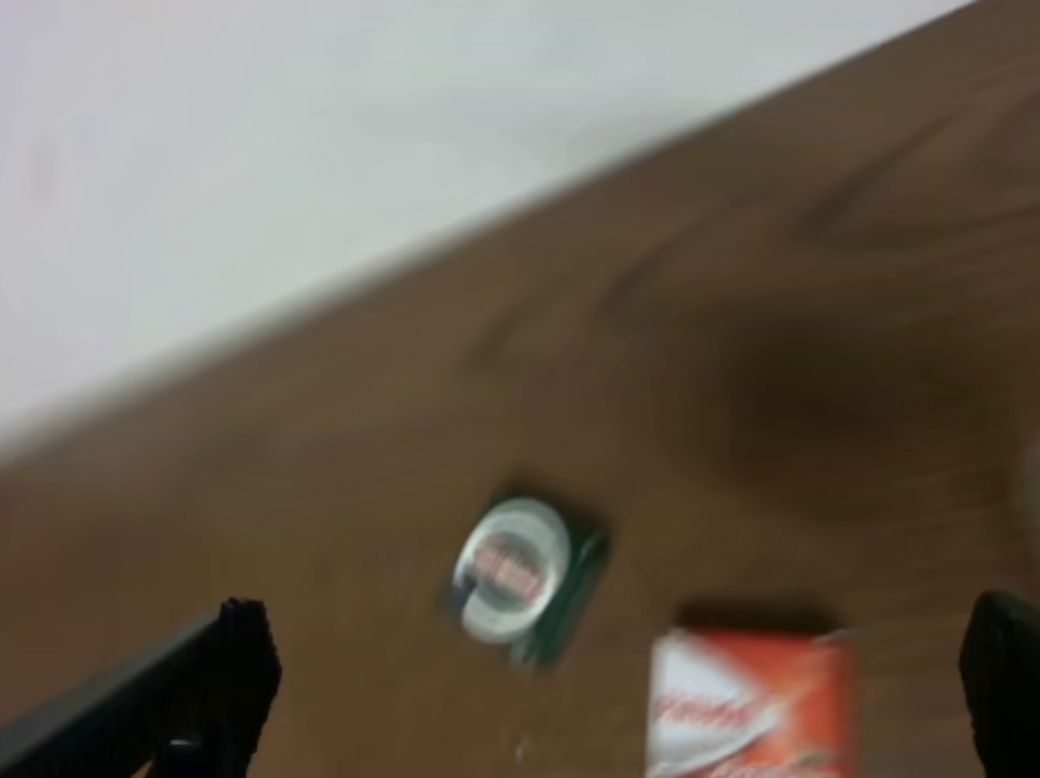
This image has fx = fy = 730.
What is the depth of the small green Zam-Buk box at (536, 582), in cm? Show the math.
Real size: about 6.6 cm
Opposite edges: (464, 546), (584, 606)
Size in the image = sqrt((584 - 464)^2 + (606 - 546)^2) = 134 px
Depth = focal length * real size / size in the image = 730 * 6.6 / 134 = 36.0 cm
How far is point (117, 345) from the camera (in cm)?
52.7
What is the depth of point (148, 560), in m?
0.490
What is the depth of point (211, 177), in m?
0.415
